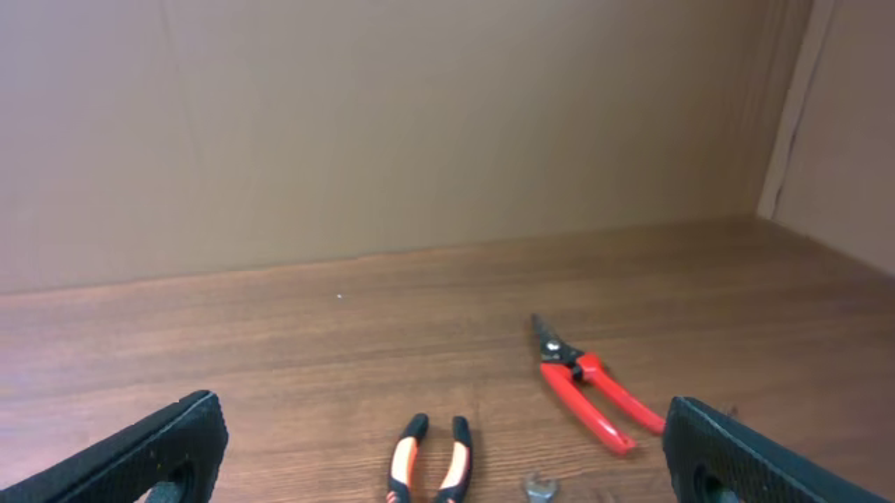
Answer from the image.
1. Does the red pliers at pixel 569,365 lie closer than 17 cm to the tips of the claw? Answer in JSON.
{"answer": false}
